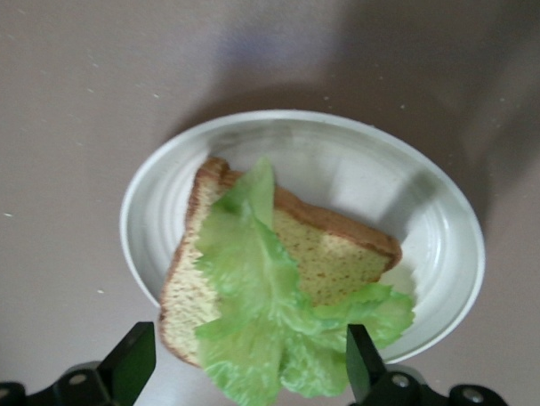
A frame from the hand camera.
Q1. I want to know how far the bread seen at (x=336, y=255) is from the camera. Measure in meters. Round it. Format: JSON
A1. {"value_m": 0.18}

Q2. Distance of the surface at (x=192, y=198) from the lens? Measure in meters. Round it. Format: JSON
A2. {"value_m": 0.18}

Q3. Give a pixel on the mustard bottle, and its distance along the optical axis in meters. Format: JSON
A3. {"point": null, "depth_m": null}

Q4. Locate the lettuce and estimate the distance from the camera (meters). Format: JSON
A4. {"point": [256, 296], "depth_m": 0.18}

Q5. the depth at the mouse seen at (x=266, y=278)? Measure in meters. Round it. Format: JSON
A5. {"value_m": null}

